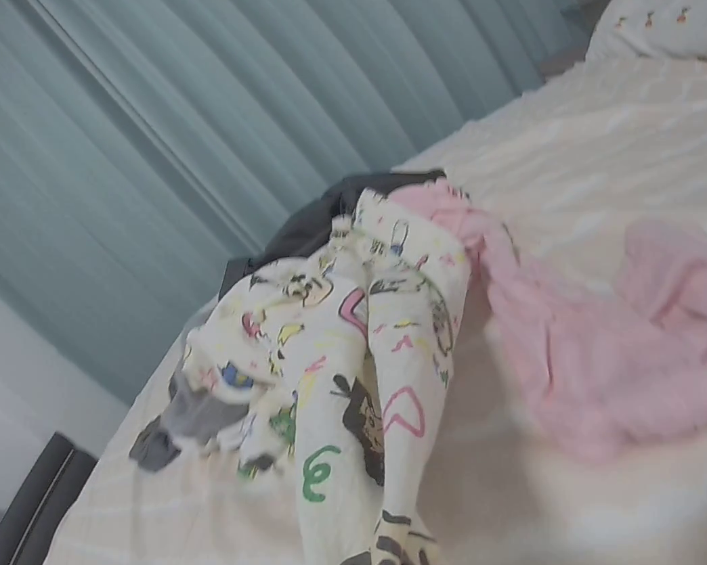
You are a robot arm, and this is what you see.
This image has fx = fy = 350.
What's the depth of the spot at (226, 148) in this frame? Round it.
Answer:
About 1.4 m.
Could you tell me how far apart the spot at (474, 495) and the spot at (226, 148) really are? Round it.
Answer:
They're about 1.5 m apart.
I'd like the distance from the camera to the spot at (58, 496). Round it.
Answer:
It's about 1.4 m away.
